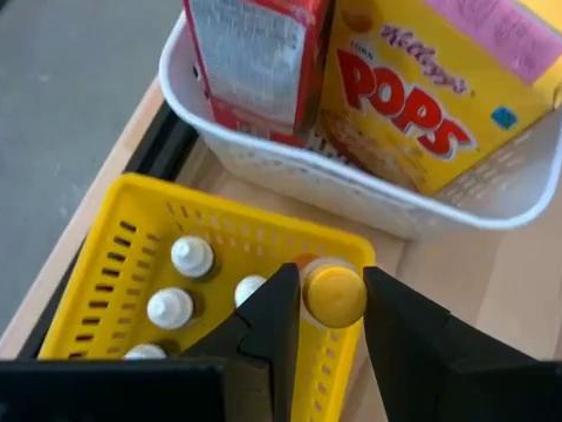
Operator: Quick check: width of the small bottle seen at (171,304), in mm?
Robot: That'd be about 19 millimetres.
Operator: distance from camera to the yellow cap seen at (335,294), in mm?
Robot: Close to 95 millimetres.
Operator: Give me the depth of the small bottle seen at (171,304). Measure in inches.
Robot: Approximately 6.4 inches.
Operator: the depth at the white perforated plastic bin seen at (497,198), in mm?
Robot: It's about 156 millimetres away.
